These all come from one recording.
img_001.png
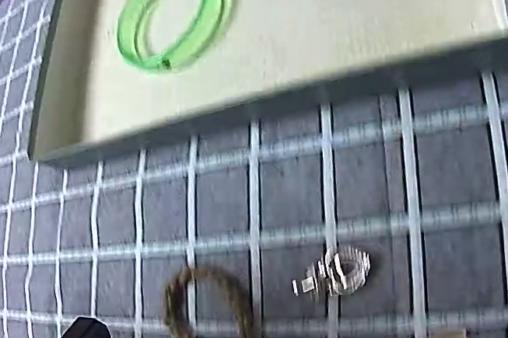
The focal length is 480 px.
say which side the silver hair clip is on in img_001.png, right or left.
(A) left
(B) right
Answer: B
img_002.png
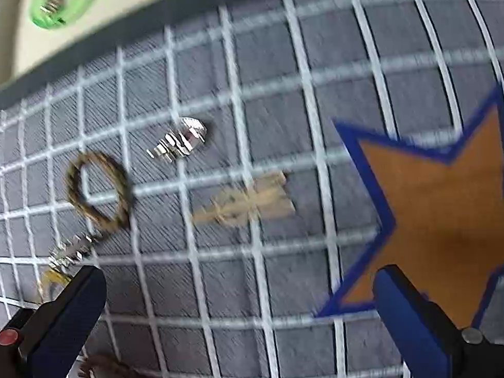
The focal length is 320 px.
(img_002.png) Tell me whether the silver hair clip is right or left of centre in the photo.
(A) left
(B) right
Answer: A
